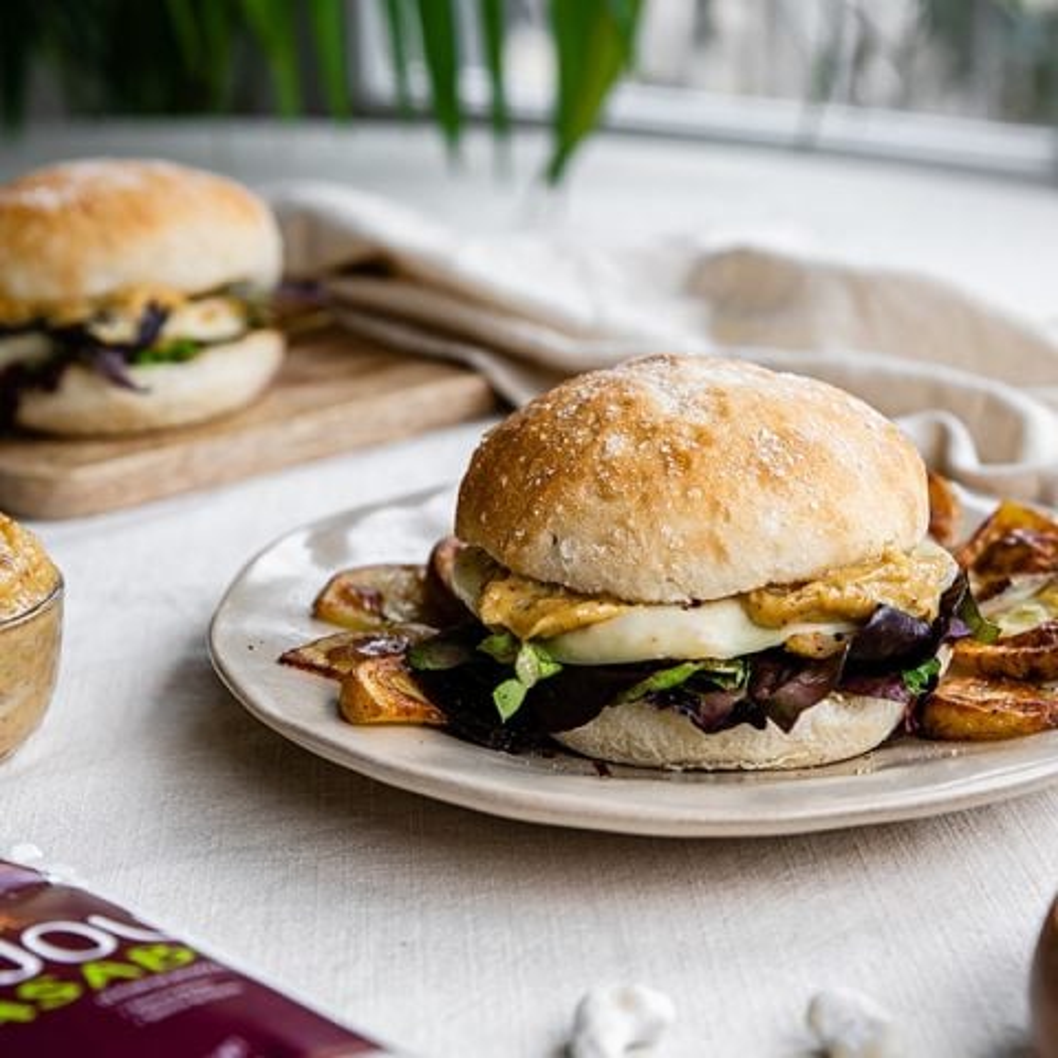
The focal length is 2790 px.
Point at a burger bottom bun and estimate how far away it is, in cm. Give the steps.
Location: (737, 743)
Endpoints: (556, 739), (895, 726)
Size in pixels = √((895 − 556)² + (739 − 726)²) = 339 px
Real size ≈ 7.0 cm
Distance from the camera = focal length × real size ÷ size in pixels = 2790 × 7.0 ÷ 339 = 57.6 cm
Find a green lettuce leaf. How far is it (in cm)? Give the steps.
Location: (686, 671)
Endpoints: (618, 699), (748, 666)
Size in pixels = √((748 − 618)² + (699 − 666)²) = 134 px
Real size ≈ 2.8 cm
Distance from the camera = focal length × real size ÷ size in pixels = 2790 × 2.8 ÷ 134 = 58.3 cm
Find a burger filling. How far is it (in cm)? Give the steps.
Location: (691, 649)
Endpoints: (413, 666), (990, 627)
Size in pixels = √((990 − 413)² + (666 − 627)²) = 578 px
Real size ≈ 12.0 cm
Distance from the camera = focal length × real size ÷ size in pixels = 2790 × 12.0 ÷ 578 = 57.9 cm
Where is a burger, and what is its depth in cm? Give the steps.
Location: (695, 571)
Endpoints: (448, 580), (955, 563)
Size in pixels = √((955 − 448)² + (580 − 563)²) = 507 px
Real size ≈ 10.6 cm
Distance from the camera = focal length × real size ÷ size in pixels = 2790 × 10.6 ÷ 507 = 58.3 cm
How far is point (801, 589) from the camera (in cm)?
58.4
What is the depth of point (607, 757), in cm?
58.3
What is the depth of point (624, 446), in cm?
59.9
